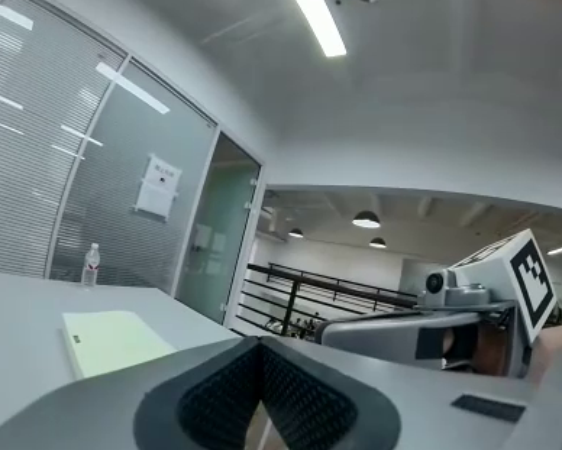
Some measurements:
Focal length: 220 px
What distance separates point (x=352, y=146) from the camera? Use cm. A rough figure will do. Close to 249 cm.
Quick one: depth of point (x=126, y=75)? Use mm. Roughly 1224 mm.
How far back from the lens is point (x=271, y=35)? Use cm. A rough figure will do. Maybe 204 cm.
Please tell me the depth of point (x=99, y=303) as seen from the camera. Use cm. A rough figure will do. 69 cm, roughly.
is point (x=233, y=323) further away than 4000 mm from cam No
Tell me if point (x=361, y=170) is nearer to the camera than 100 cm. No
